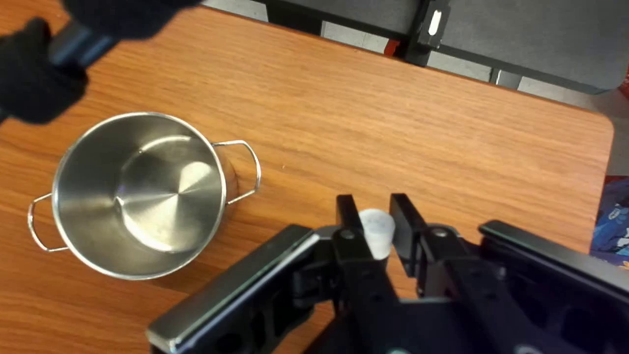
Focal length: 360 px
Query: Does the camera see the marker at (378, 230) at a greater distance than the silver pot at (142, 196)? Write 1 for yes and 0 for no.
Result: 0
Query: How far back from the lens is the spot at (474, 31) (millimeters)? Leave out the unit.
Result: 306
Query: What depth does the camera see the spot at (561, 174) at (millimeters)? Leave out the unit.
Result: 284
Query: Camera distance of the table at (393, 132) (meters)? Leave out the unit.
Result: 0.281
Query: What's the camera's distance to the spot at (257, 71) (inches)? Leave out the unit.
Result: 11.0
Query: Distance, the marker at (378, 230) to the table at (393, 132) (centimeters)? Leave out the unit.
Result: 14.2
